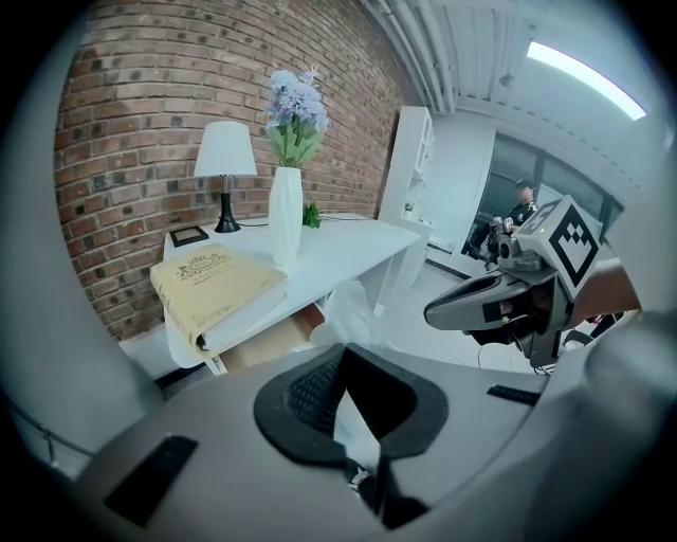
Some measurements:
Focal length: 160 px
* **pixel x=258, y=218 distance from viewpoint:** 70.7cm
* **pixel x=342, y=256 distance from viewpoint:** 47.4cm
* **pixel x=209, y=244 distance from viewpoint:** 39.9cm
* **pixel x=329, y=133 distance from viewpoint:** 81.6cm
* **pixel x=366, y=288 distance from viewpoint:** 98.9cm
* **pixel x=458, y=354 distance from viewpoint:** 101.9cm
